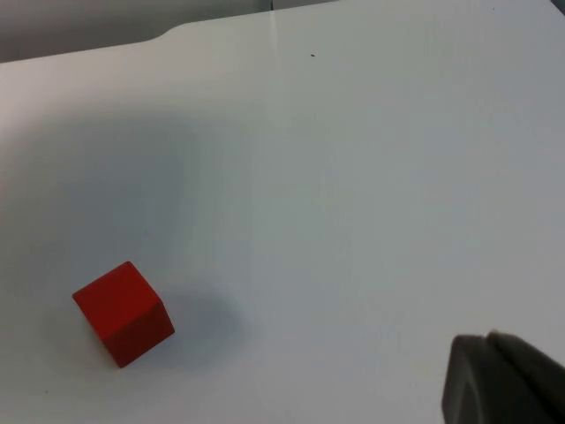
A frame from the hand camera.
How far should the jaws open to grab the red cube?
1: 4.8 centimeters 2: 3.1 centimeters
1
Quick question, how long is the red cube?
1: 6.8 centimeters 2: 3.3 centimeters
1
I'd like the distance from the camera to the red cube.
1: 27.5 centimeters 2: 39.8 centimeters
2
